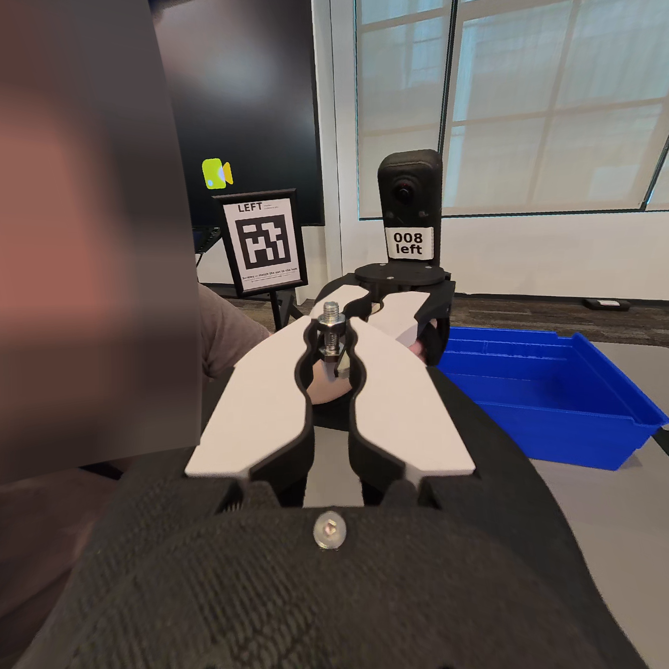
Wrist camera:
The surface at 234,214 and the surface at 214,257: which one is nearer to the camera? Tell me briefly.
I'd say the surface at 234,214.
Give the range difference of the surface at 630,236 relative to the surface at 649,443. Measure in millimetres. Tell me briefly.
Looks like 1844 mm.
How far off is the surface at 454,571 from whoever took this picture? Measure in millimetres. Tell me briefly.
Looks like 45 mm.
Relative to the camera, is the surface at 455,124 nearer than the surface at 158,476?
no
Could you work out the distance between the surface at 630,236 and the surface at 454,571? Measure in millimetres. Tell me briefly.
approx 3325 mm
